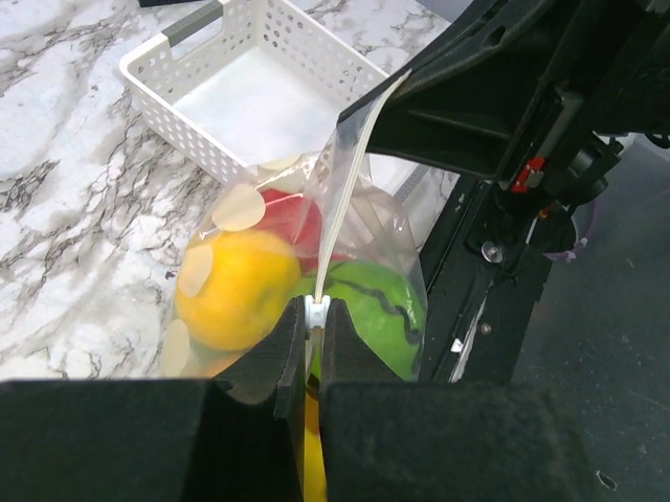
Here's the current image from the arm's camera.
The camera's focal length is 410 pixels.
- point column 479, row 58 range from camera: 0.16 m
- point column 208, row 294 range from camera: 0.20 m
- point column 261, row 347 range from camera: 0.10 m
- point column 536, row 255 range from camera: 0.52 m
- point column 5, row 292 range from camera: 0.36 m
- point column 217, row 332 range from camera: 0.20 m
